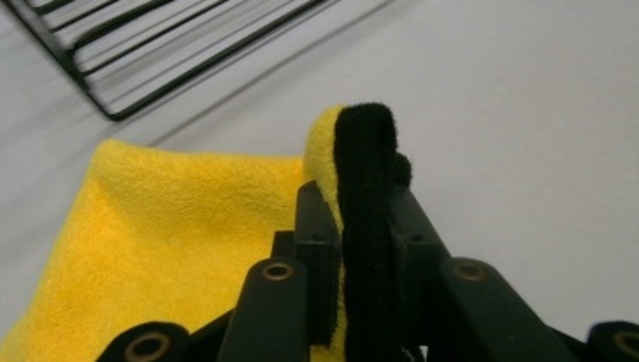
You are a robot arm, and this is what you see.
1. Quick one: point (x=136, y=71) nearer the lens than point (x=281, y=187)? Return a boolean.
false
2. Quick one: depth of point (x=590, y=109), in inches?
7.7
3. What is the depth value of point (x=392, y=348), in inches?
3.0
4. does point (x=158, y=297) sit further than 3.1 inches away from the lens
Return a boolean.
true
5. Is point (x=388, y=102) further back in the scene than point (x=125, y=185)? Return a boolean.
true
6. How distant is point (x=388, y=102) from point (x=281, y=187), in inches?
3.4
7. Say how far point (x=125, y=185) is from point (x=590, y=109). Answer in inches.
8.8
